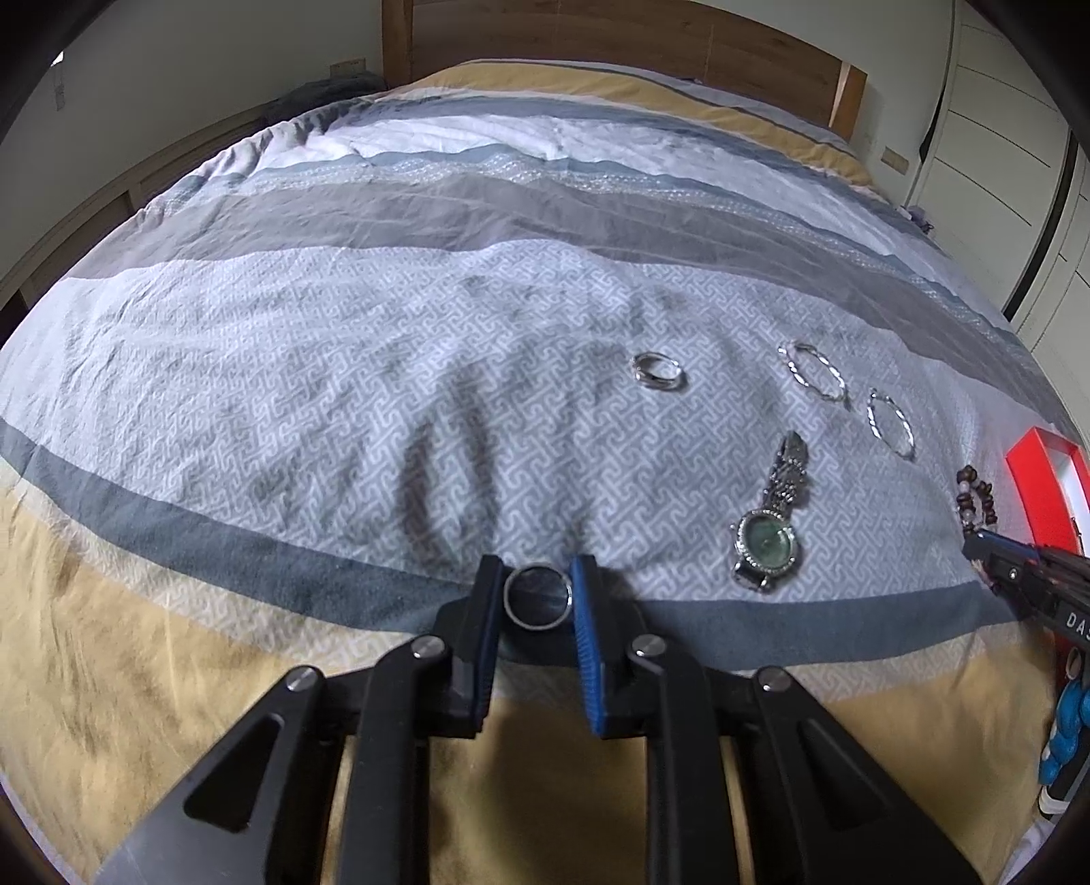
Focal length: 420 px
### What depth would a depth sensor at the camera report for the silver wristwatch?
12.0 centimetres

